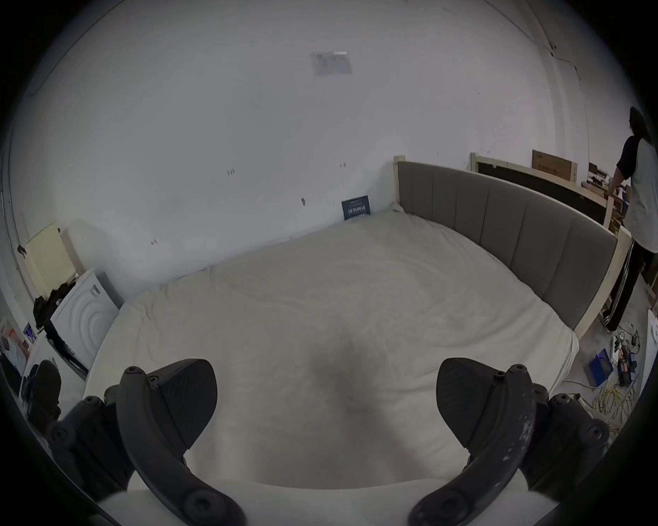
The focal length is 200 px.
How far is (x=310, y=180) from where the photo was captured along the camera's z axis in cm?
106.8

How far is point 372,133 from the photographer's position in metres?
1.02

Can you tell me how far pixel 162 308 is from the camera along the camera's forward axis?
751mm

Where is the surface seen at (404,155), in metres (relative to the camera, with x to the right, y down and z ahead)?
(0.463, -0.660, 1.058)

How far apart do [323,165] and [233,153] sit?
1.636ft

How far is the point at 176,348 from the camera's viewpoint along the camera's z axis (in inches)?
20.90

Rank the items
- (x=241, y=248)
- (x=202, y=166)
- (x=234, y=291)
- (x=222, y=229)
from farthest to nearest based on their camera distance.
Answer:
(x=241, y=248) > (x=222, y=229) > (x=202, y=166) > (x=234, y=291)

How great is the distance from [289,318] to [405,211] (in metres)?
0.91

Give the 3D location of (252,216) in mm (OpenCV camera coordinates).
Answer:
(-434, -264, 1067)

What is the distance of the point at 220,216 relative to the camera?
1005 millimetres

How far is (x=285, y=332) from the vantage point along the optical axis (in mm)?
552

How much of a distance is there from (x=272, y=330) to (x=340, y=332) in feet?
0.68

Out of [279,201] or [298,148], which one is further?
[279,201]

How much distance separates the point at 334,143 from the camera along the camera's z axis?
3.273 ft

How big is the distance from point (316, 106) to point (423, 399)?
4.239 ft

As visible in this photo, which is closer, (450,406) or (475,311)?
(450,406)

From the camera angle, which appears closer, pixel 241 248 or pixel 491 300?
pixel 491 300

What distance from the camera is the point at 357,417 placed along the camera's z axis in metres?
0.33

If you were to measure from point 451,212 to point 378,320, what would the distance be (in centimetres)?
59.5

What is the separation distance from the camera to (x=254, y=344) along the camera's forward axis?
527mm

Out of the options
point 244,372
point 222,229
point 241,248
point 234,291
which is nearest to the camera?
point 244,372

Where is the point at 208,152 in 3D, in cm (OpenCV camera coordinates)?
(-63.3, -58.4, 82.5)

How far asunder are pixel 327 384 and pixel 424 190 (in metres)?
0.94
